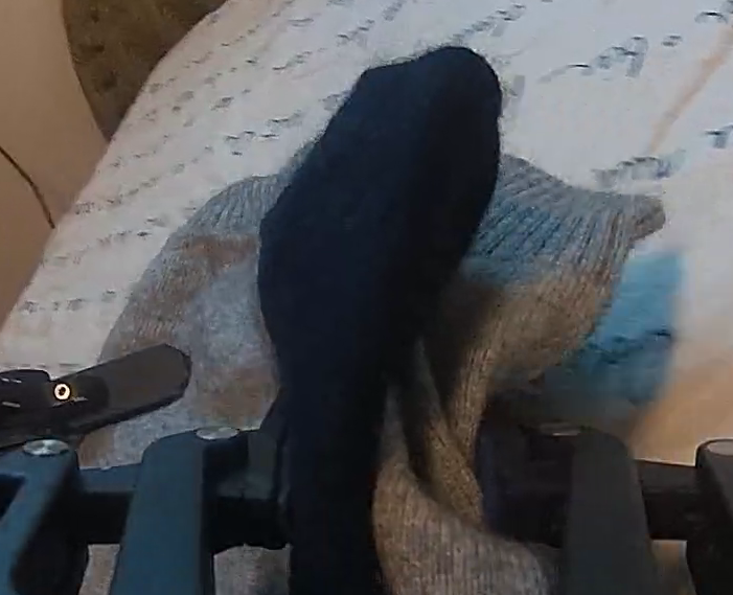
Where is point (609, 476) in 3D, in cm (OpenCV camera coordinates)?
(2.8, 2.1, 8.5)

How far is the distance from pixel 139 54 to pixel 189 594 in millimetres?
1118

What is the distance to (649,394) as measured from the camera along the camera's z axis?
0.18 meters

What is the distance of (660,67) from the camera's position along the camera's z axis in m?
0.26

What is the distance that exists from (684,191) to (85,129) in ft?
3.49

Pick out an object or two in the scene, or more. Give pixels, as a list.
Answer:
- dark sock [383,245]

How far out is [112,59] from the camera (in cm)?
106.6

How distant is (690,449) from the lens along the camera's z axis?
0.542 ft

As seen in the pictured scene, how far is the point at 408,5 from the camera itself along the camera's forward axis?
1.530ft

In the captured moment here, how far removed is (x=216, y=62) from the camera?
0.77 metres

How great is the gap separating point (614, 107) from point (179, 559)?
0.787 ft

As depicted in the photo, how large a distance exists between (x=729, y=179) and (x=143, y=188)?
56.3cm

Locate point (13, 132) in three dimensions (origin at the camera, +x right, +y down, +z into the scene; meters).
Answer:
(-0.540, -0.240, 1.084)

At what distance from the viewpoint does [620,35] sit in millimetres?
285

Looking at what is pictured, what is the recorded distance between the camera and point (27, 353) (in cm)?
65.3
